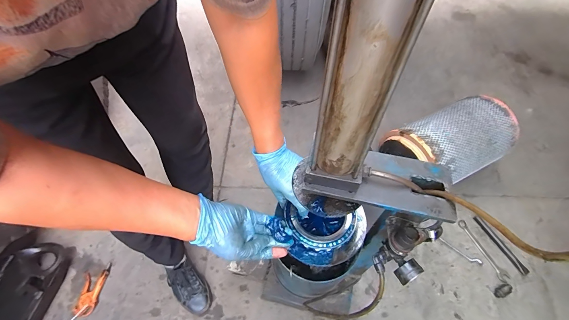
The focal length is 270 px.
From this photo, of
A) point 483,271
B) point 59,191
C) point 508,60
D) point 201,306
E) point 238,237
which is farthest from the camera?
point 508,60

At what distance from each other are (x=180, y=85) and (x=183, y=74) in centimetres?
2.4

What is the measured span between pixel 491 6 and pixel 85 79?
249.5 centimetres

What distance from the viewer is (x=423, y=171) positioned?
0.390m

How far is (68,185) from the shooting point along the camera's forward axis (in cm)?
27.4

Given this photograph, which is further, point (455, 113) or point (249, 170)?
point (249, 170)

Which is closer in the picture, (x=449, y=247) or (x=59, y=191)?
(x=59, y=191)

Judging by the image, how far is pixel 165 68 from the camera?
56.2 centimetres

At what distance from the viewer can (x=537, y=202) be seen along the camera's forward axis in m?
0.987

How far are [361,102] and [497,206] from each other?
1.107 meters

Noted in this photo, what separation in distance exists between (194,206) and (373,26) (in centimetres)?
31.0

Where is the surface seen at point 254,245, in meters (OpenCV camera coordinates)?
(-0.047, 0.136, 0.427)

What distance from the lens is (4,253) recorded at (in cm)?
85.7

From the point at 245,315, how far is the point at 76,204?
719mm

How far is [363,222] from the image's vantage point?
0.545 meters

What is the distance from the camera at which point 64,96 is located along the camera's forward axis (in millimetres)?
431

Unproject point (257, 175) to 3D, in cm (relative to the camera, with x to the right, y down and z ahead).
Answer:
(-11.7, 6.7, 116.1)

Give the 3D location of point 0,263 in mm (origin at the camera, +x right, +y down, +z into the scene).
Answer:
(-898, 326, 848)

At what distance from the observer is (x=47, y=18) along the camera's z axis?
7.41 inches

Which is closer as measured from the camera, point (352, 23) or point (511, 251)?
point (352, 23)

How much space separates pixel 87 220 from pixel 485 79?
1850 mm

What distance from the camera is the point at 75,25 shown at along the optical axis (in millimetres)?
214

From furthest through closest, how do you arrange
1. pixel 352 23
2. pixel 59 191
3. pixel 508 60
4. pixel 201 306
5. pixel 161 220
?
1. pixel 508 60
2. pixel 201 306
3. pixel 161 220
4. pixel 59 191
5. pixel 352 23
